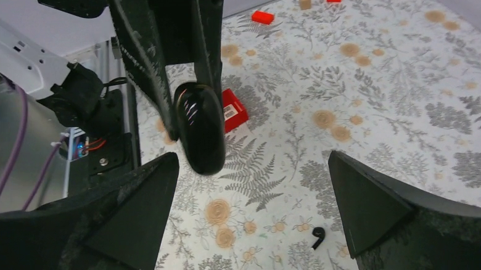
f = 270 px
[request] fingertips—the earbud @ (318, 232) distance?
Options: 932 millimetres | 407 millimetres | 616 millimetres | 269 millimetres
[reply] 269 millimetres
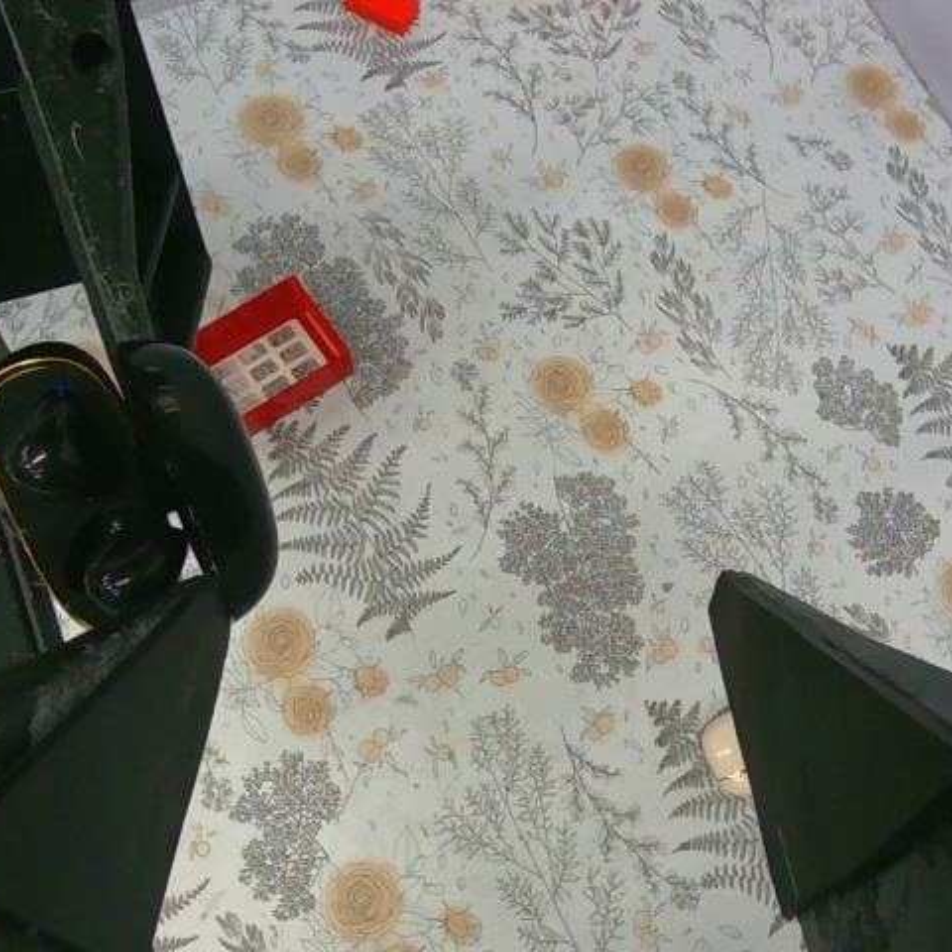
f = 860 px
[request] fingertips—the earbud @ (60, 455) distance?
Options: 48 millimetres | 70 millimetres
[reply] 70 millimetres
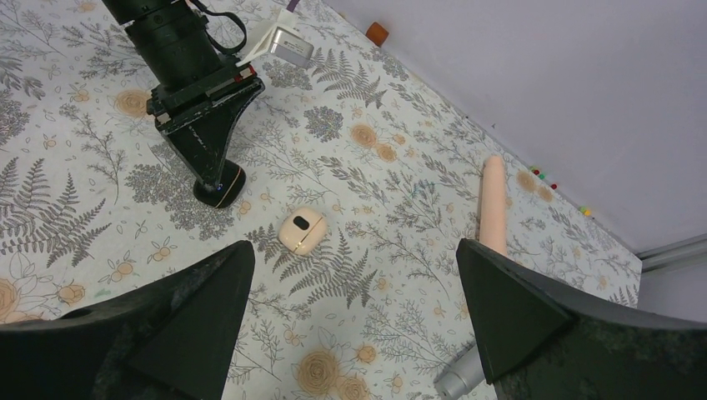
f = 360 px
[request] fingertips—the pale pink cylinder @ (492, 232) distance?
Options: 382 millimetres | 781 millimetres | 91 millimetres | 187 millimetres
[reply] 382 millimetres
